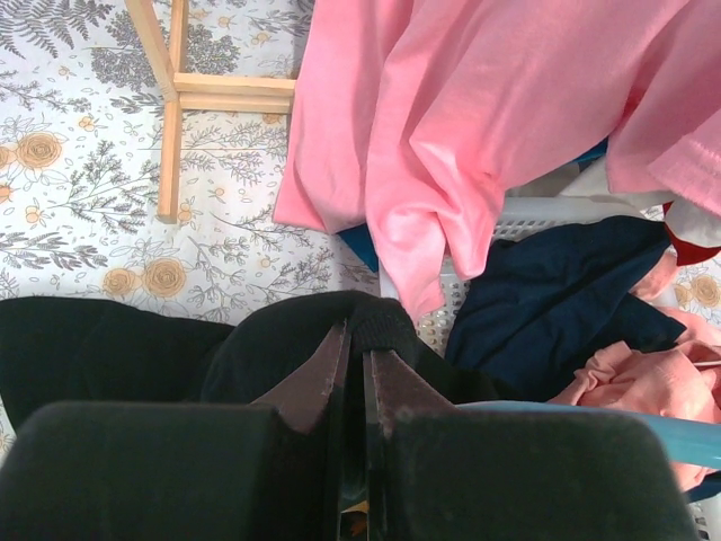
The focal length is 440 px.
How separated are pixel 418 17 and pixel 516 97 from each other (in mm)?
98

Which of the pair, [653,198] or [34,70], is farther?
[34,70]

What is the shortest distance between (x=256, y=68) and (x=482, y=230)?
1.071 ft

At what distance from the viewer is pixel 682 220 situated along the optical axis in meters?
0.311

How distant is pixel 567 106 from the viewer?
272 mm

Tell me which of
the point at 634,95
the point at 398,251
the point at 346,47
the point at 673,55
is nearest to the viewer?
the point at 673,55

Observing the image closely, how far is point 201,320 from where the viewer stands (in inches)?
16.06

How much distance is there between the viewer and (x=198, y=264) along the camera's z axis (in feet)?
1.408

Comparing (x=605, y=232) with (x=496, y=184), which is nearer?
(x=496, y=184)

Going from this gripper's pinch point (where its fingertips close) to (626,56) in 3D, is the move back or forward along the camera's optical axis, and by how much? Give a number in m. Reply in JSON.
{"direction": "forward", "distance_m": 0.082}

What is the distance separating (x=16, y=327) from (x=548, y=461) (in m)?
0.449

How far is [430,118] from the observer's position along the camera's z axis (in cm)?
34.2

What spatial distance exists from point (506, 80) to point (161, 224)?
0.338m

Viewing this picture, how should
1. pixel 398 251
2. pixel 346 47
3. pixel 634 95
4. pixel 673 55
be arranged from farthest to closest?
pixel 346 47 > pixel 398 251 > pixel 634 95 > pixel 673 55

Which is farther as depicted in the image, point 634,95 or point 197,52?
point 197,52

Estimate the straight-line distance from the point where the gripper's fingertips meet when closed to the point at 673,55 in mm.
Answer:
215

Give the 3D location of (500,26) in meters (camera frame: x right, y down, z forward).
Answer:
(0.084, -0.153, 0.266)

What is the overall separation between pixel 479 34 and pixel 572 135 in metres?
0.089

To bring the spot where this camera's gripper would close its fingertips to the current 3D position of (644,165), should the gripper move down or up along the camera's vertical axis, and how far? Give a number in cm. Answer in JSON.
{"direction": "up", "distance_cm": 8.3}

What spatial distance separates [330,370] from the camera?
0.327ft

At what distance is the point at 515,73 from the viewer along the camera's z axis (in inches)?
11.19

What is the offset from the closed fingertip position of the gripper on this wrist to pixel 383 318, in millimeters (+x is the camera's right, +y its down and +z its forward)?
(10, -6, -21)

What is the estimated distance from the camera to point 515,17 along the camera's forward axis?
257 millimetres

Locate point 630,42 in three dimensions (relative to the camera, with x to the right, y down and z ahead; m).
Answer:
(0.140, -0.123, 0.227)

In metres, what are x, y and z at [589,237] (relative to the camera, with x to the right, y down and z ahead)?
(0.212, -0.037, 0.409)

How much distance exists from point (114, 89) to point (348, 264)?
0.311 metres

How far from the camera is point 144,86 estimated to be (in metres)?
0.467
